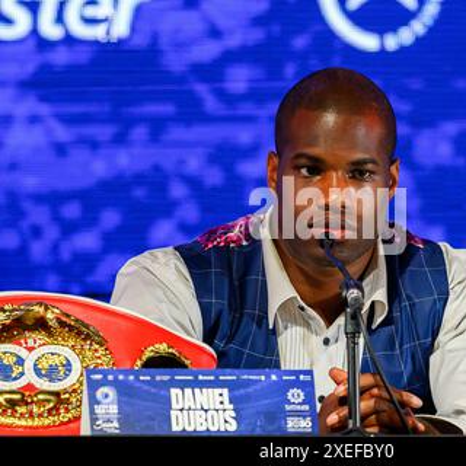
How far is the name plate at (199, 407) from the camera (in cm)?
431.2
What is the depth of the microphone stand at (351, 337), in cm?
457.4
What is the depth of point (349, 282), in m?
4.63
